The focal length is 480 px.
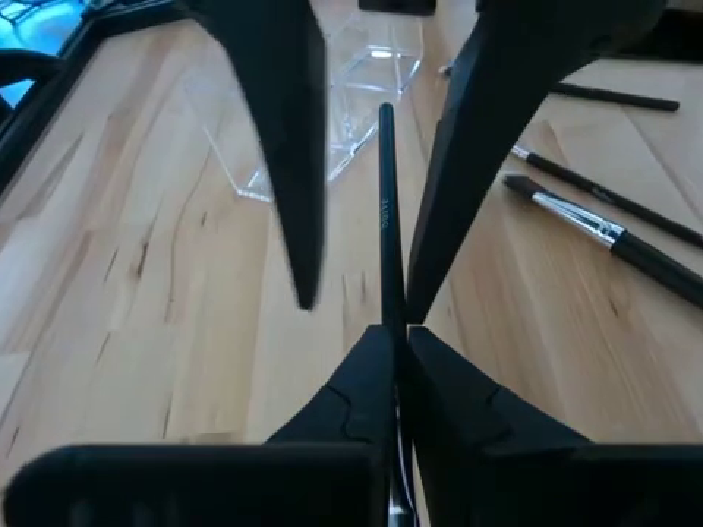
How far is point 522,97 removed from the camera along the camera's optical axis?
0.09m

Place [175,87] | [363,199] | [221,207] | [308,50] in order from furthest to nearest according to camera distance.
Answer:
1. [175,87]
2. [221,207]
3. [363,199]
4. [308,50]

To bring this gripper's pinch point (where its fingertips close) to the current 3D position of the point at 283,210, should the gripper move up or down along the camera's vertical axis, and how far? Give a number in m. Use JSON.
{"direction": "up", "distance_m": 0.032}

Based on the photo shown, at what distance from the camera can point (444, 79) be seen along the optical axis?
0.34 meters

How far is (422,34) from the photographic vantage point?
1.287 feet

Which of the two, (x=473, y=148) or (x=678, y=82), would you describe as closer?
(x=473, y=148)

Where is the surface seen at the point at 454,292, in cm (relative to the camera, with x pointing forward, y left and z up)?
(22.9, -5.0, -1.4)

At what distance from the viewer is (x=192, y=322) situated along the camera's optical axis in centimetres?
25.1

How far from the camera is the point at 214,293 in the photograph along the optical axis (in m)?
0.26

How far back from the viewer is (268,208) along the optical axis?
296mm

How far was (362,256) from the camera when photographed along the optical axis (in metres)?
0.26

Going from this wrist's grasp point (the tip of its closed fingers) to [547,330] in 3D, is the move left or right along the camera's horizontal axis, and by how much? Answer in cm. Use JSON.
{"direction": "right", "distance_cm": 7.4}

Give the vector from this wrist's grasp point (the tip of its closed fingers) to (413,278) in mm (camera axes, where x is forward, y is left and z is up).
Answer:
(1, -3, 17)

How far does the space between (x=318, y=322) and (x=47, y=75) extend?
16.07 inches

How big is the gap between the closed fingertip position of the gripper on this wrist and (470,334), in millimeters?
113

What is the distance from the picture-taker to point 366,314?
232mm

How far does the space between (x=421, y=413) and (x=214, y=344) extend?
175 millimetres

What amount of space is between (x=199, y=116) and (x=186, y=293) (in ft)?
0.60

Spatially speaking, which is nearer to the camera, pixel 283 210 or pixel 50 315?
pixel 283 210

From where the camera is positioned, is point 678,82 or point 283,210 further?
point 678,82

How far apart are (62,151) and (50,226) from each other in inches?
3.89

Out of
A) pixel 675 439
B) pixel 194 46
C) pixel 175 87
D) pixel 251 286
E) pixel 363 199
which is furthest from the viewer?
pixel 194 46

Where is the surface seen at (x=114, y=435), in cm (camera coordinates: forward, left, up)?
(21.8, 10.9, -7.9)

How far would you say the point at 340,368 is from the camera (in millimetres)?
83

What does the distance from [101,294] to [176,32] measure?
0.35 meters

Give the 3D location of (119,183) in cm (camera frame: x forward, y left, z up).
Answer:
(34.8, 17.0, 5.8)

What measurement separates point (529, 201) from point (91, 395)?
24.7 cm
